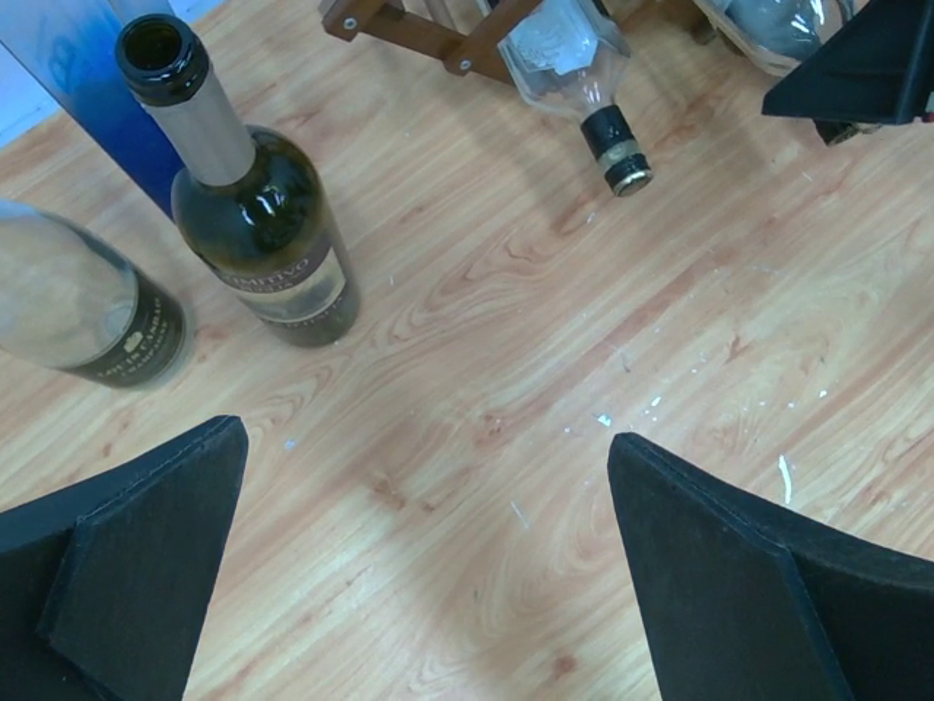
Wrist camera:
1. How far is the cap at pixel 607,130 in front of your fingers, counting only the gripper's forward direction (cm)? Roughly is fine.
Roughly 30 cm
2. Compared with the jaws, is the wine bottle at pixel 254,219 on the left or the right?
Left
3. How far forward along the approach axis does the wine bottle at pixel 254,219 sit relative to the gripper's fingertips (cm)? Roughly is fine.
Roughly 15 cm
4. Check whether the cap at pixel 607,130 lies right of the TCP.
Yep
